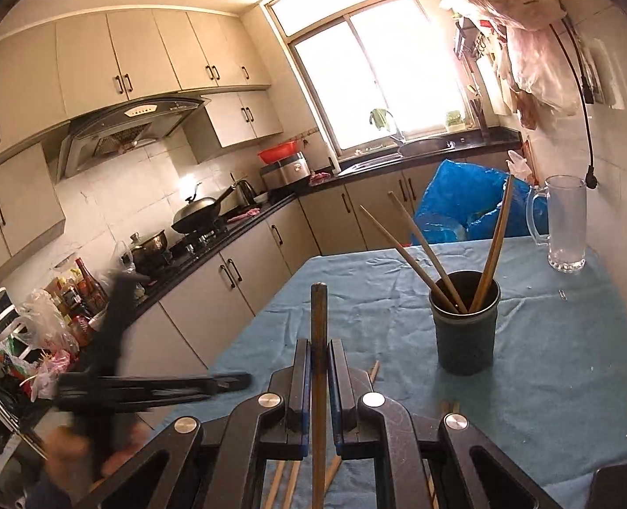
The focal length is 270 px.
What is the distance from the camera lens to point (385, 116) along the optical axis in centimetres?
160.7

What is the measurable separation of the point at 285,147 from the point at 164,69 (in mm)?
1117

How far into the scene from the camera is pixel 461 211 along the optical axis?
0.730 m

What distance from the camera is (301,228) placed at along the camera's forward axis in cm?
178.5

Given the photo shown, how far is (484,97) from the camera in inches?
48.68

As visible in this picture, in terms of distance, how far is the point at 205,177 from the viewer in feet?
5.964

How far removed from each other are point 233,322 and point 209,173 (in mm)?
1178

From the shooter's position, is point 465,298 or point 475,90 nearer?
point 465,298

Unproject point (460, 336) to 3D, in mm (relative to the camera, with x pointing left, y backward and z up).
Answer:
(-151, -238, -81)

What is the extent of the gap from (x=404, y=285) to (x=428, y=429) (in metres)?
0.434

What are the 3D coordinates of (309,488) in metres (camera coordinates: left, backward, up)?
(0.005, -0.199, -0.238)

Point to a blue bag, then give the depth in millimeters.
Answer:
(459, 201), 722 millimeters

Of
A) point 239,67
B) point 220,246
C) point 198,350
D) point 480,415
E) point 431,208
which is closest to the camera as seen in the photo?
point 480,415

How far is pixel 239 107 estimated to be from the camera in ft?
5.728

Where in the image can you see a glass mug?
(565,223)

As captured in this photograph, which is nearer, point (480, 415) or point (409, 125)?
point (480, 415)

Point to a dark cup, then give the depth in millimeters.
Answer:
(466, 324), 226 millimeters

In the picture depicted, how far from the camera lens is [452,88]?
1.467 m

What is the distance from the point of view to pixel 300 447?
0.062 meters

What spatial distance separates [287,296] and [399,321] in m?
0.284
